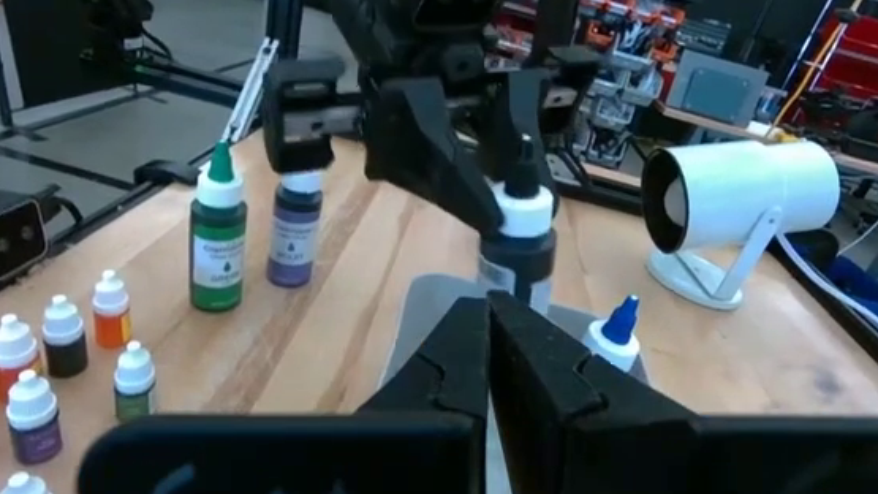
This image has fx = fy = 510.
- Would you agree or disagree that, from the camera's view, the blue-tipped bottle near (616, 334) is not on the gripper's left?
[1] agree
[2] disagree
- 1
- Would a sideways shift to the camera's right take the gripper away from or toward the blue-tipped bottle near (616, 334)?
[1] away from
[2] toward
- 2
